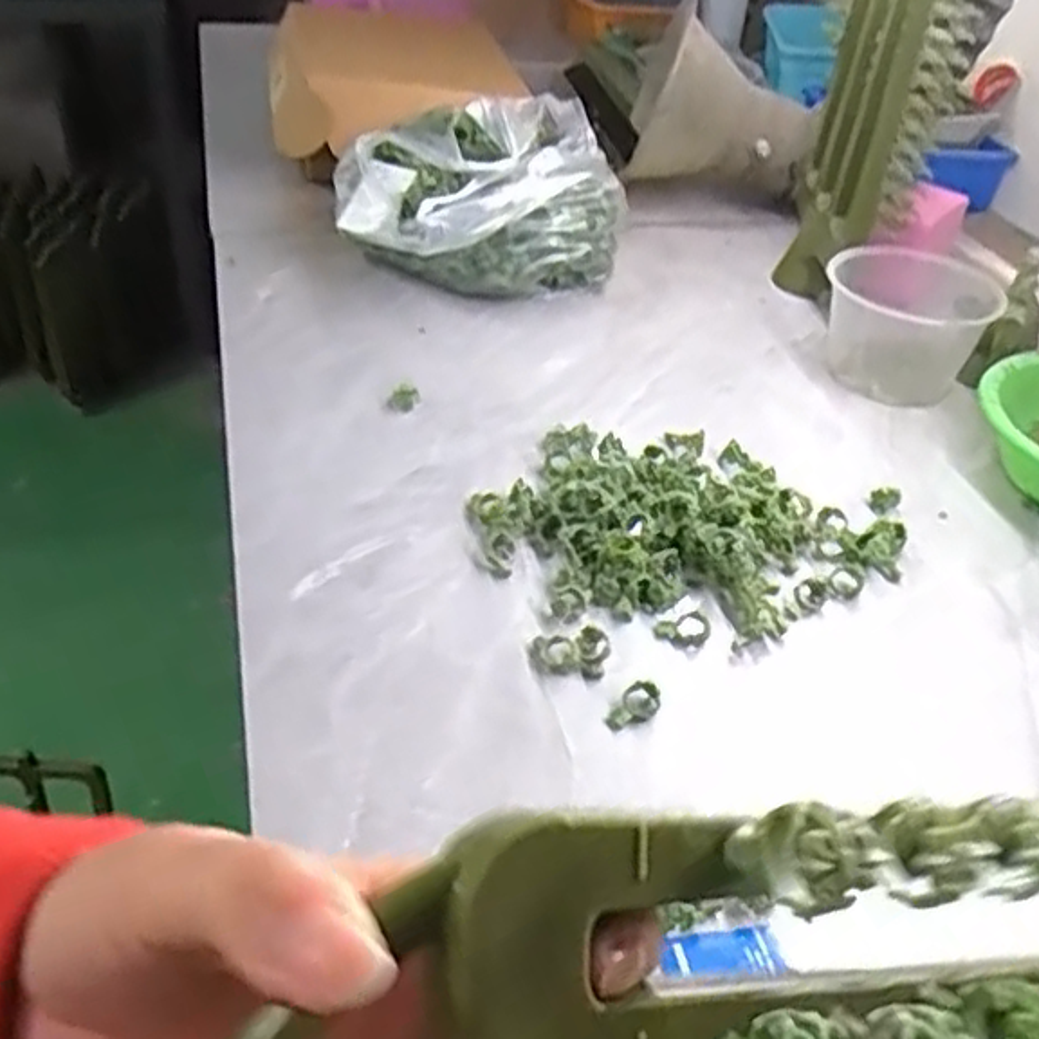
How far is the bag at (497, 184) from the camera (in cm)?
94.9
